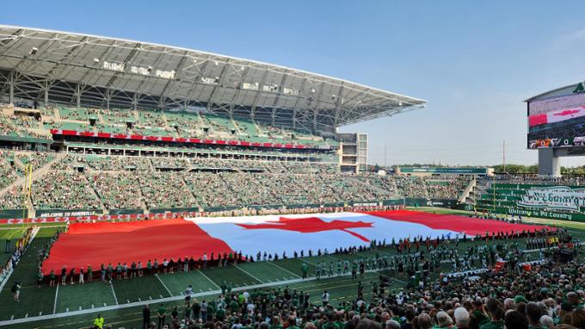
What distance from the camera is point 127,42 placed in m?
51.4

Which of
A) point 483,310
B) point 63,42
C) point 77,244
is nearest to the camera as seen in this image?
point 483,310

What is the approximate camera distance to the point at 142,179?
55.0m

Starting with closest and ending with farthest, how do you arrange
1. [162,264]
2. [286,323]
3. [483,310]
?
[483,310] → [286,323] → [162,264]

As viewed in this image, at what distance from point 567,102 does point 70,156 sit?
71356 mm

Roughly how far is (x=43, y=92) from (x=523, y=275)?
71789mm

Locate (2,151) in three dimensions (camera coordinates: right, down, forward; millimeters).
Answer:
(-38771, -1781, 49875)

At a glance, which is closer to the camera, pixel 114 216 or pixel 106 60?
pixel 114 216

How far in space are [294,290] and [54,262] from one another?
16.6 meters

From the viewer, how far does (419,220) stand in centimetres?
4666

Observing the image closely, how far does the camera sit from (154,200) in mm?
50250

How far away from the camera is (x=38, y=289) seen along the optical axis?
20219 millimetres

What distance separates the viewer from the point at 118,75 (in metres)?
60.9

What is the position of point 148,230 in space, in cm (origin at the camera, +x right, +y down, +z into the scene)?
(-1403, 641, 3638)

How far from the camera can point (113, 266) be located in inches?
936

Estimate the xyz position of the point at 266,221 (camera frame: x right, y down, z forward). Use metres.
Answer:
(-3.10, 6.75, 44.09)

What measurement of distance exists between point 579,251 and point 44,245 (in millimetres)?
42492

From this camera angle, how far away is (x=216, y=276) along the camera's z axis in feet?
77.2

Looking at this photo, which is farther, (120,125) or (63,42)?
(120,125)

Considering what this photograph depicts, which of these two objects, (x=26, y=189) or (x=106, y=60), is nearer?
(x=26, y=189)

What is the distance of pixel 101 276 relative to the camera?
22.3 metres

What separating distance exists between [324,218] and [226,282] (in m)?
26.6

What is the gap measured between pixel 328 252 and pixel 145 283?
14.3 metres
